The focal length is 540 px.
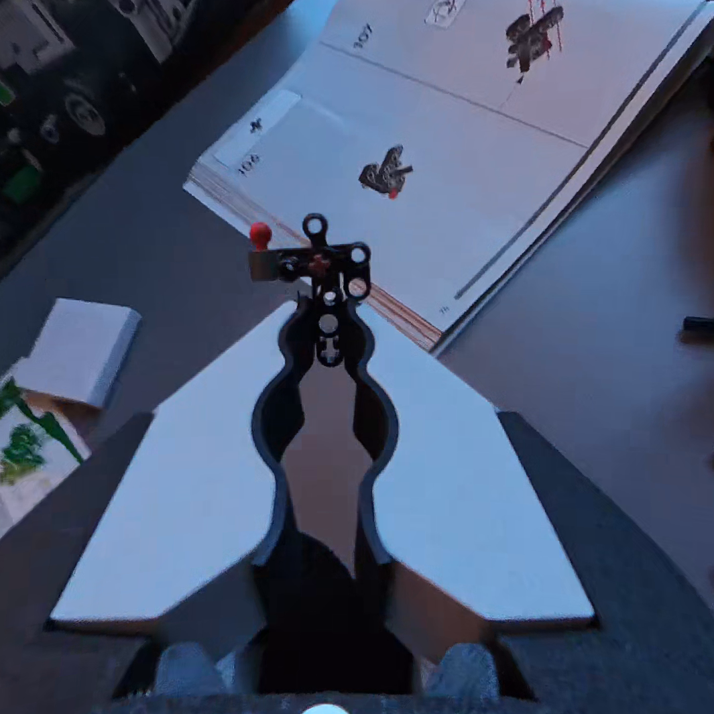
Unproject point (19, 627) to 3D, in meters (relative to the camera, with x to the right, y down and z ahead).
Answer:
(-0.040, 0.032, 0.060)

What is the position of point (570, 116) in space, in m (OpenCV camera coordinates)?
(0.081, -0.093, 0.215)

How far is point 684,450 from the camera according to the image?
16.4 cm

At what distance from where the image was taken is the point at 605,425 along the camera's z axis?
0.571 feet

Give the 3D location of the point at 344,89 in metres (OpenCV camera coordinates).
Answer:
(-0.008, -0.134, 0.273)

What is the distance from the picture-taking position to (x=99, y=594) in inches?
2.53

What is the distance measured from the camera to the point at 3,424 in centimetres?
25.3

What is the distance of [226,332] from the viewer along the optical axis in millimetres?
236

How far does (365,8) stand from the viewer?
0.921 feet

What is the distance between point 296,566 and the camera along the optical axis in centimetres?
18.2

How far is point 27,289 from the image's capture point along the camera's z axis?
0.292 m

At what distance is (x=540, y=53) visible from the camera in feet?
0.745
